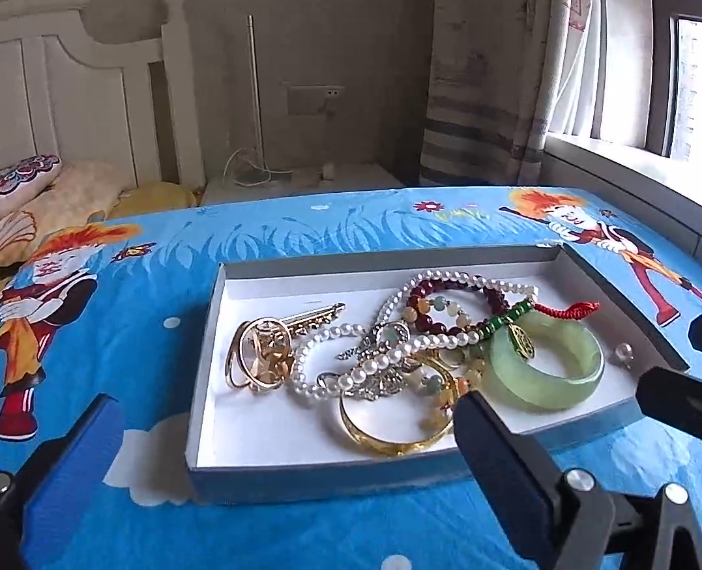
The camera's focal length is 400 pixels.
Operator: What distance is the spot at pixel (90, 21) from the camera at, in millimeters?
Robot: About 772 mm
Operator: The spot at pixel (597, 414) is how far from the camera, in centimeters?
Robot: About 16.8 cm
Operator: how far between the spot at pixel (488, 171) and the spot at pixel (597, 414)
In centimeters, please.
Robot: About 82.3 cm
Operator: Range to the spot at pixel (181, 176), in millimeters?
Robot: About 1047 mm
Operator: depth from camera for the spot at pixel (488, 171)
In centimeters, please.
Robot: About 89.4 cm
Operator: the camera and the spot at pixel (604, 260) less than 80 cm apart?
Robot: Yes
